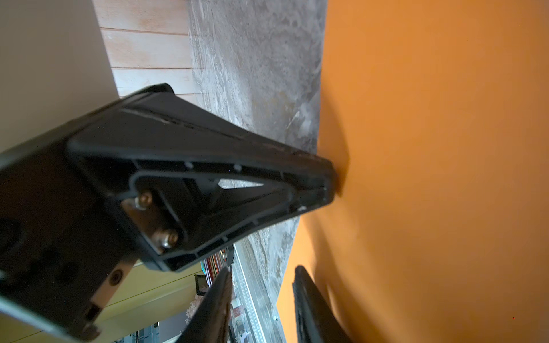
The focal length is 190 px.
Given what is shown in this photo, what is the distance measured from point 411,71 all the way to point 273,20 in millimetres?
75

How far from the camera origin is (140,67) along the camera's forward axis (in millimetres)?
455

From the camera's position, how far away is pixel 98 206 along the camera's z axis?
0.070m

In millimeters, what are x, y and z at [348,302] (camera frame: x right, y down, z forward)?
(35, 51, 79)

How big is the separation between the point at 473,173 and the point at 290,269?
11.0 cm

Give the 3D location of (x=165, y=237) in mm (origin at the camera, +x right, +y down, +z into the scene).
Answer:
(-40, 26, 78)

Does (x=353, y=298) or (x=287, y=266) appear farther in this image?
(x=287, y=266)

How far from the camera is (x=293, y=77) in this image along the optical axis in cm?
8.7

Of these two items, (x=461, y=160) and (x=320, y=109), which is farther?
(x=320, y=109)

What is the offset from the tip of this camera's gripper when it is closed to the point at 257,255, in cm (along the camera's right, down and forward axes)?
(-0.8, 3.3, 10.2)

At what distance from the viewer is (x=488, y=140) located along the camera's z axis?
0.035 meters

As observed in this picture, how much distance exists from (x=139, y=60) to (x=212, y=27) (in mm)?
352

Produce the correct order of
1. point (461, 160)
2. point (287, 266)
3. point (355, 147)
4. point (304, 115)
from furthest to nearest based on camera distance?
1. point (287, 266)
2. point (304, 115)
3. point (355, 147)
4. point (461, 160)

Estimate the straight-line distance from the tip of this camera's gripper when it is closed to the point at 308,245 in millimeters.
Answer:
27

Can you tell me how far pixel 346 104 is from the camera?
62 mm

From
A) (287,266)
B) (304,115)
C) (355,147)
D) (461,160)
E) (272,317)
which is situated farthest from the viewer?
(272,317)

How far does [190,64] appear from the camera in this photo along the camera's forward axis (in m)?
0.485

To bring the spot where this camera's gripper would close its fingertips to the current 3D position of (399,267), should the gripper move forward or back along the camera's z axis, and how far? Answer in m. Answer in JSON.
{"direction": "back", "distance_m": 0.040}

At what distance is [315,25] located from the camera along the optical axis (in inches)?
2.72

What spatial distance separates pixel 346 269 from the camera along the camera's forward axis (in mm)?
77

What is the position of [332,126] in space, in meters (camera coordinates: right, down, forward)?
(0.025, -0.015, 0.070)

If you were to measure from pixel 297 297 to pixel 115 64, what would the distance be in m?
0.567

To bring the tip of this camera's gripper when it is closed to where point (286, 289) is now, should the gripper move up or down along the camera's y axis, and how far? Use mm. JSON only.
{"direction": "down", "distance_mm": 31}

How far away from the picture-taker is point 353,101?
0.196ft

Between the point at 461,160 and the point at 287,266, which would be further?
the point at 287,266

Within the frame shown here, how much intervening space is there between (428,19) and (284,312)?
0.178m

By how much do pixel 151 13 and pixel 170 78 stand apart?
12.5cm
